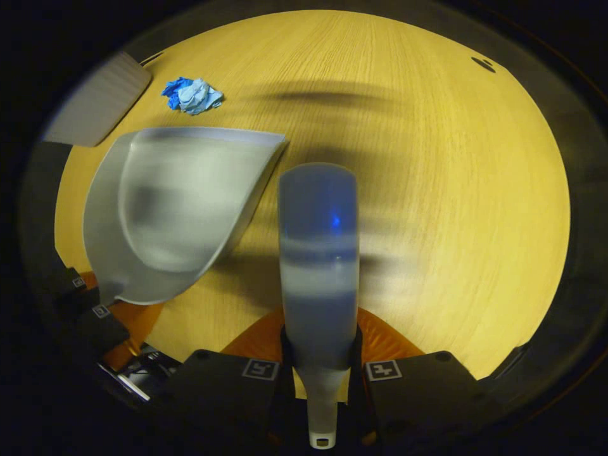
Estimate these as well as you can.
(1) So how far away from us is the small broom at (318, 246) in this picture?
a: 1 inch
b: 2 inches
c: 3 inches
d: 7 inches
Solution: c
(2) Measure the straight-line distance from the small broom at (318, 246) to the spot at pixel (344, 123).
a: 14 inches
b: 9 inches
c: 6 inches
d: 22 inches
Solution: c
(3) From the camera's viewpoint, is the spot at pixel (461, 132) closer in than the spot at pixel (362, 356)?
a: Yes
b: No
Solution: b
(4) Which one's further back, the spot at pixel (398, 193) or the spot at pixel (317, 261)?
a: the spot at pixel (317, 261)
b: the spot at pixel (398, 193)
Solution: b
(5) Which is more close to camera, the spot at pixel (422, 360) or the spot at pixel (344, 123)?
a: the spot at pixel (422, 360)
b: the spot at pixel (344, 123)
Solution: a
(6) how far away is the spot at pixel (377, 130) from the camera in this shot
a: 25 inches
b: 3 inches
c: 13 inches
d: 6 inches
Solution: d
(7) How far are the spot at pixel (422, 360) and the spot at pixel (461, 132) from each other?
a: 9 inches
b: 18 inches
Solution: a
